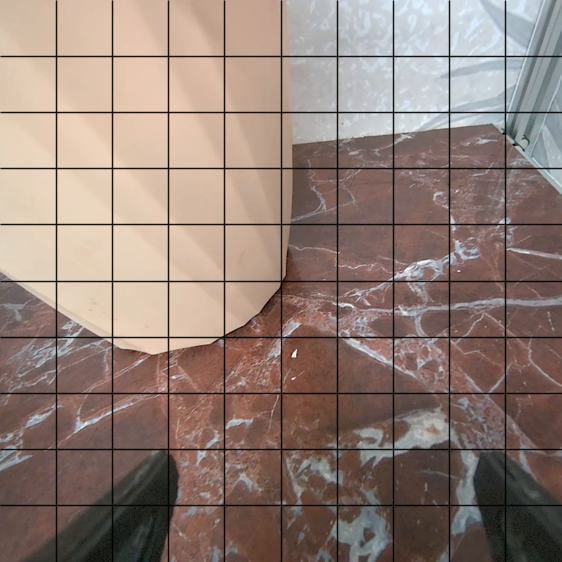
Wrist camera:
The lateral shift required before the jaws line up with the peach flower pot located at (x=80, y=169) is 8.1cm to the left.
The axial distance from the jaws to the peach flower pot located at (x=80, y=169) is 4.4cm.
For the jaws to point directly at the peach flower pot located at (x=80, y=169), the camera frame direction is up.
